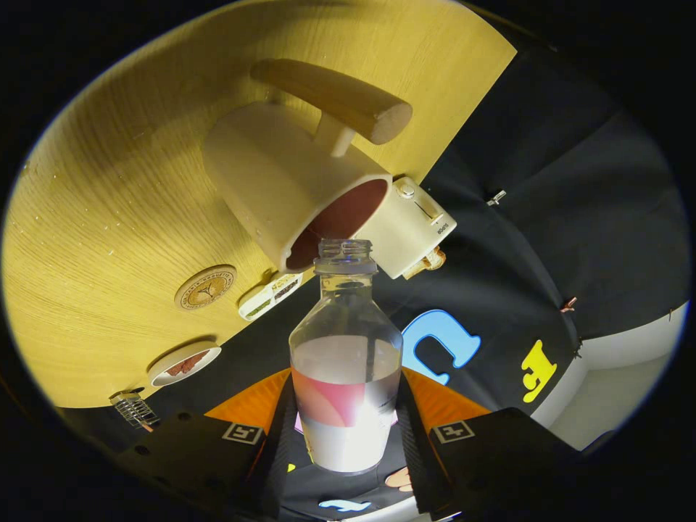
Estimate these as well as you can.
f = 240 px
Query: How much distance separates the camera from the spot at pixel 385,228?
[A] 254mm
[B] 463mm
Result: [B] 463mm
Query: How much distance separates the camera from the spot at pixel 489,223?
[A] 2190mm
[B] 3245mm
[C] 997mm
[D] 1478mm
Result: [C] 997mm
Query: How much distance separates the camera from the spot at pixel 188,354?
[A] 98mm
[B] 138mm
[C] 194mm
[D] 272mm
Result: [D] 272mm
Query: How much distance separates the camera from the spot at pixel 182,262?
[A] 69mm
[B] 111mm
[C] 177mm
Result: [C] 177mm
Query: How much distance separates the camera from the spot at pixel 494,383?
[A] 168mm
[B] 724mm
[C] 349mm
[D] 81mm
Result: [B] 724mm
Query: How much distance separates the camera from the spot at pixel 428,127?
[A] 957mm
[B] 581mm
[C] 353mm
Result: [C] 353mm
